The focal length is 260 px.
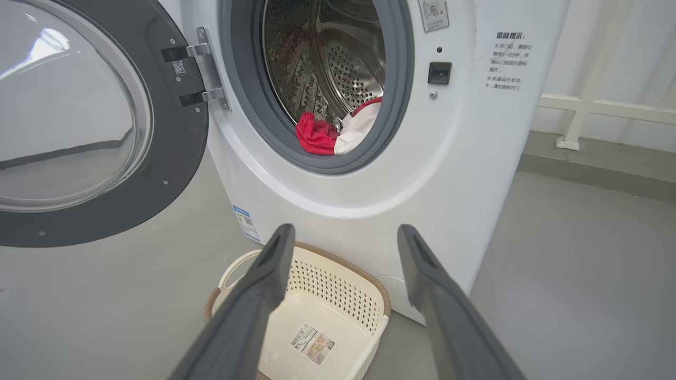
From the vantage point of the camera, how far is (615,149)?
98.1 centimetres

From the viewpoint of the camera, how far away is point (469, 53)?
25.4cm

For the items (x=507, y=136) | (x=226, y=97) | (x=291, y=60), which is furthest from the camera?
(x=291, y=60)

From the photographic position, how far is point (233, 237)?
2.776ft

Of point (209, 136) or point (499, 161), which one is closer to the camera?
point (499, 161)

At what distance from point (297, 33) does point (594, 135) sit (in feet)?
4.243

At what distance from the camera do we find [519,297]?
59.8 cm

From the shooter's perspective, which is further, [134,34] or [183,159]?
[183,159]

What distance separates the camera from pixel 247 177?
1.953 ft

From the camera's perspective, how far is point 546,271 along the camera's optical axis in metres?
0.651

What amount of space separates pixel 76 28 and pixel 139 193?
271mm

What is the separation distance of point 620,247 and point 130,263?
144.4cm

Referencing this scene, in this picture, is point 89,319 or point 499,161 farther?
point 89,319

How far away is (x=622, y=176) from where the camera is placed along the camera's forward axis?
2.804ft

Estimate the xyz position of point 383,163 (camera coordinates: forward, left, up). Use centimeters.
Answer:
(39.2, -7.0, 7.3)

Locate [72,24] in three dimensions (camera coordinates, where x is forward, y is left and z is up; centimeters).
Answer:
(33.3, 36.8, 26.2)

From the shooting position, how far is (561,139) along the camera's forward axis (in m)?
1.028

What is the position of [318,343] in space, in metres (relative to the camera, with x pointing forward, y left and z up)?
(0.547, 0.039, -0.279)

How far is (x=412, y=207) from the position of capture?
37.9 cm

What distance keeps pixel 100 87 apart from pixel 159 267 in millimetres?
556

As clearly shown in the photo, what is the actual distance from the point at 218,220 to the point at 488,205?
0.870 metres

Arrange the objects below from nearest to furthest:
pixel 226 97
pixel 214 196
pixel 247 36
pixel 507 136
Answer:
pixel 507 136
pixel 247 36
pixel 226 97
pixel 214 196

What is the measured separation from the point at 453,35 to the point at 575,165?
1011 millimetres
